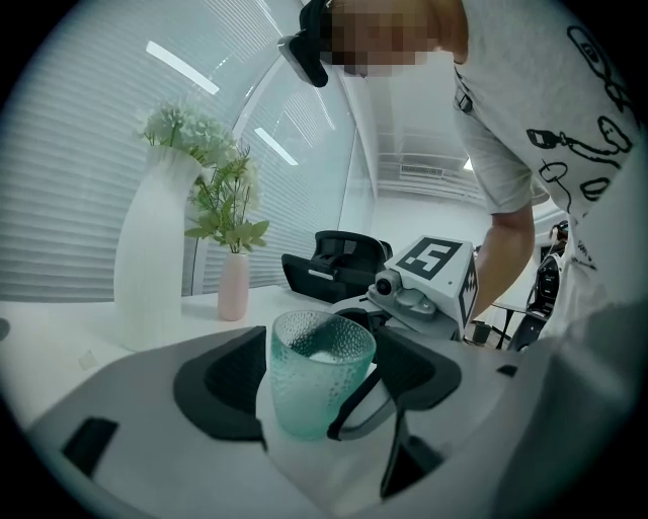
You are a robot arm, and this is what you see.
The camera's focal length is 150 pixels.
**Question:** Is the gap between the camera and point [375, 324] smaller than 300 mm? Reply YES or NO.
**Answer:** YES

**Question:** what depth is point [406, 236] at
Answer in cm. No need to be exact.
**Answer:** Roughly 302 cm from the viewpoint.

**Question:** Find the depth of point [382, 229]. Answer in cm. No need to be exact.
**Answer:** Its depth is about 318 cm.

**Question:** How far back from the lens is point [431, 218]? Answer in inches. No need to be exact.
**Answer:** Approximately 114 in.

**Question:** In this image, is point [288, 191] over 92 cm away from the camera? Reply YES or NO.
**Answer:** NO

